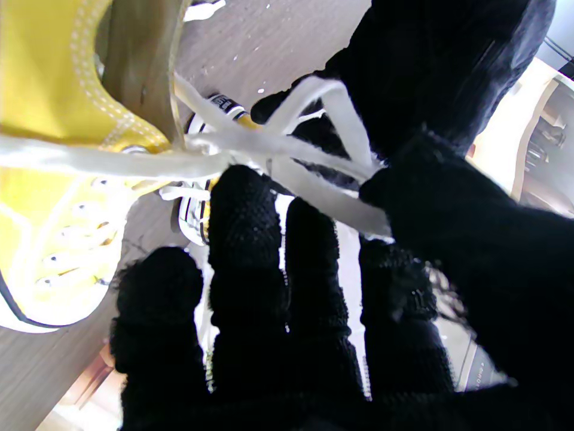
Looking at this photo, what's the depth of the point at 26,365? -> The point at 26,365 has a depth from the camera of 30.5 centimeters.
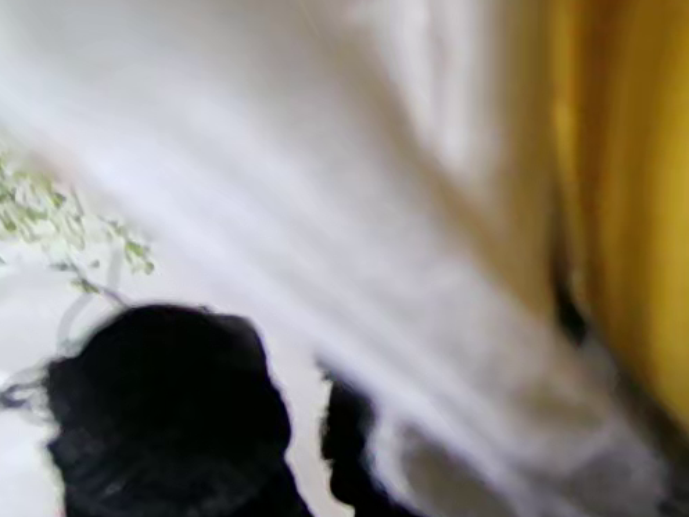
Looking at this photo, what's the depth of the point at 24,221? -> The point at 24,221 has a depth from the camera of 44.6 centimeters.
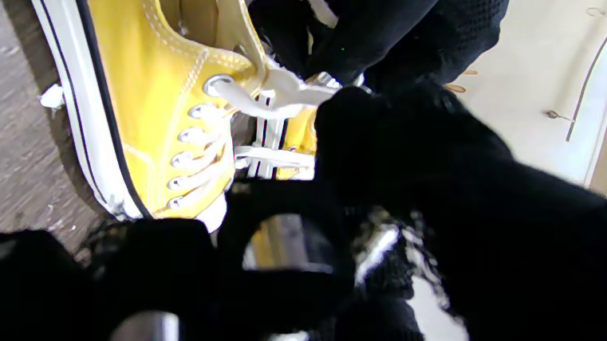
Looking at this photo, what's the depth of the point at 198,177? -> The point at 198,177 has a depth from the camera of 22.2 centimeters.
